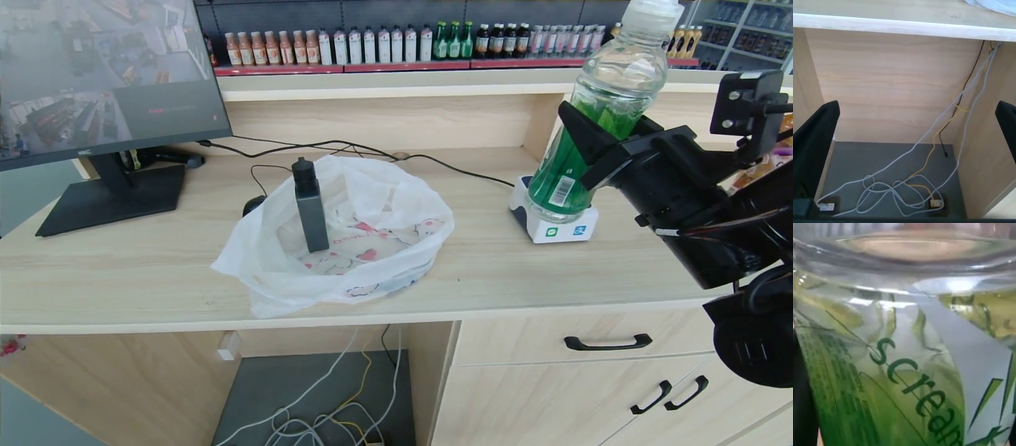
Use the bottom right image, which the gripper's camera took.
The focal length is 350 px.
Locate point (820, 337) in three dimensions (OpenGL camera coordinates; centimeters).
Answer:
(-1.8, -0.1, -7.5)

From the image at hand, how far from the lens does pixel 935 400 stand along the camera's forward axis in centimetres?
7.7

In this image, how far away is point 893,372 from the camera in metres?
0.073

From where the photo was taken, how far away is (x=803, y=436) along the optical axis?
8.0 centimetres

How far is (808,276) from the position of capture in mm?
75

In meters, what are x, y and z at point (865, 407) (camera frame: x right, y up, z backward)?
(-0.009, -0.017, -0.079)

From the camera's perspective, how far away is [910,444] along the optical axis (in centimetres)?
8.3

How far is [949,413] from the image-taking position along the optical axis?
7.9cm

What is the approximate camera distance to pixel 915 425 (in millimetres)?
80

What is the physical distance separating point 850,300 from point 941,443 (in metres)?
0.040

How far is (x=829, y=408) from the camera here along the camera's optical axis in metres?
0.085

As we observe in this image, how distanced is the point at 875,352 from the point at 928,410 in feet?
0.060

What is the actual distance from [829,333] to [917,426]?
2.9 cm

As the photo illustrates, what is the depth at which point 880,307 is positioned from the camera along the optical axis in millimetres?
68

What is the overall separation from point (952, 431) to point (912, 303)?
33 millimetres

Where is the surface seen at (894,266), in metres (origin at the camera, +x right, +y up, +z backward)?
(-0.002, 0.014, -0.070)
